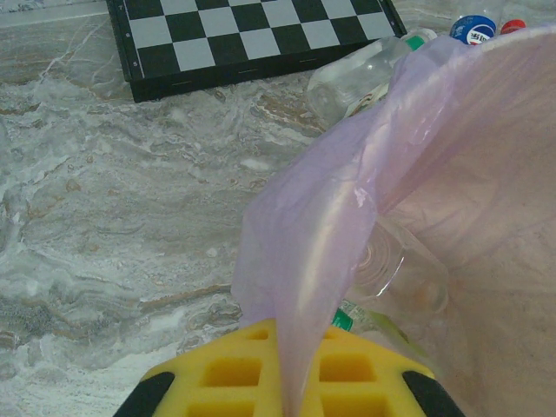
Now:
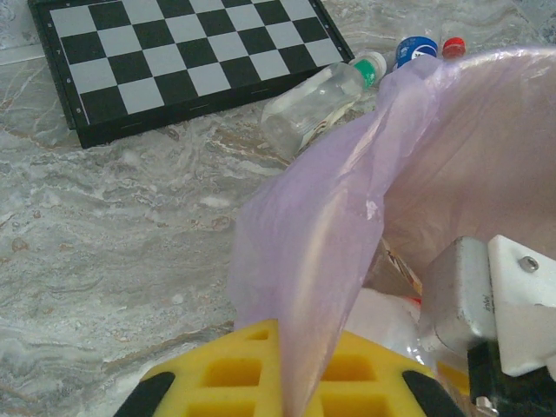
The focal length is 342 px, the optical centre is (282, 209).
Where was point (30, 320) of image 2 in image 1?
[78, 255]
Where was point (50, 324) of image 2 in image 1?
[95, 261]
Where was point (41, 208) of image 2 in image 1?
[93, 154]
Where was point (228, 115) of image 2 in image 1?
[274, 83]
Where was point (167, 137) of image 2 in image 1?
[214, 98]
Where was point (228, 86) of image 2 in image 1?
[278, 52]
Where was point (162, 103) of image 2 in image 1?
[213, 64]
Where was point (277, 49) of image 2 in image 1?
[329, 20]
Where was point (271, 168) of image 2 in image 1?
[312, 137]
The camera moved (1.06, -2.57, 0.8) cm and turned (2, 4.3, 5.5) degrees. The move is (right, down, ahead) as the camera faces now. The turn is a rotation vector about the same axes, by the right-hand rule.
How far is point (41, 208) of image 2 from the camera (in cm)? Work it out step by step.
Match in image 1: (93, 154)
Lens distortion: small
With the camera's turn undone = (93, 154) rotated by (-2, -4.3, -5.5) degrees = (55, 184)
Disparity in y = 184 - 208 = -24 px
Pixels from centre = 184 - 209 = -25 px
Depth = (focal length * move down - pixels from centre * move ahead) / disparity = (342 * (-2.57) - (-25) * 0.8) / (-24) = (-878.94 - (-20)) / (-24) = -858.94 / (-24) = 35.8 cm
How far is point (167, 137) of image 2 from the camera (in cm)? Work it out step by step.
Match in image 1: (214, 98)
Lens distortion: small
With the camera's turn undone = (214, 98) rotated by (-2, -4.3, -5.5) degrees = (178, 117)
Disparity in y = 117 - 137 = -20 px
Pixels from centre = 117 - 209 = -92 px
Depth = (focal length * move down - pixels from centre * move ahead) / disparity = (342 * (-2.57) - (-92) * 0.8) / (-20) = (-878.94 - (-73.6)) / (-20) = -805.34 / (-20) = 40.3 cm
